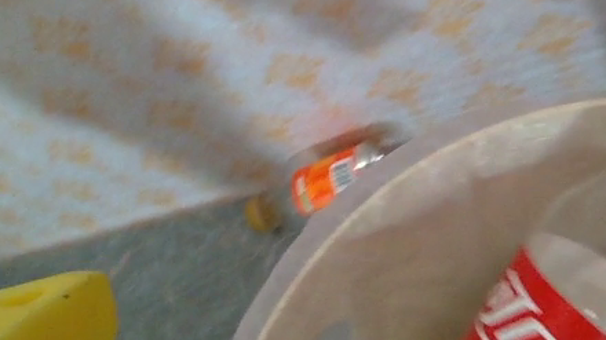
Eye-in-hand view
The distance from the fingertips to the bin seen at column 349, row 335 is 5.7 in.
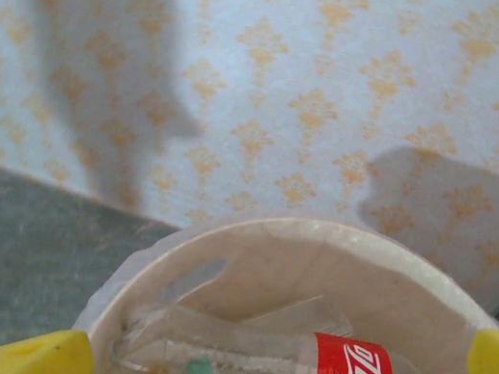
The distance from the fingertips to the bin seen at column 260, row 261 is 9.1 in.
